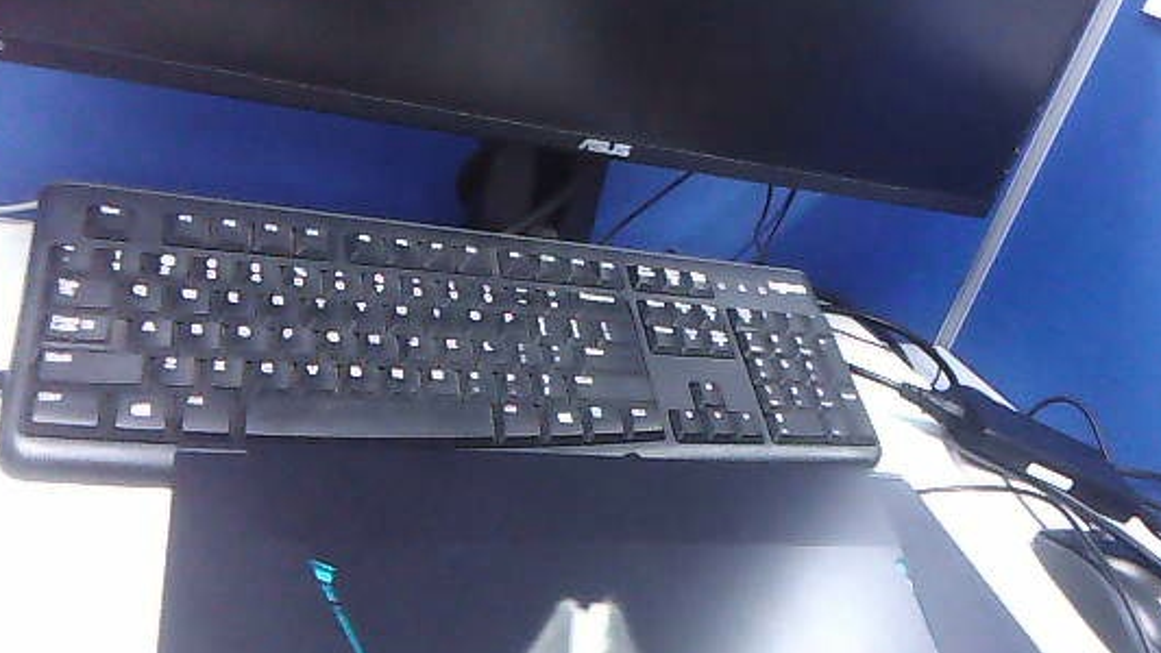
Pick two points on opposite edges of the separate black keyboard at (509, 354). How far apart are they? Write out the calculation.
Real span ≈ 43.1 cm
Edges: (19, 328), (848, 373)
Span in pixels = sqrt((848 - 19)^2 + (373 - 328)^2) = 830 px
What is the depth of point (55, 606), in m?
0.33
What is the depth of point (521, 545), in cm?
39.2
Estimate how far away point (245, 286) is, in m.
0.46
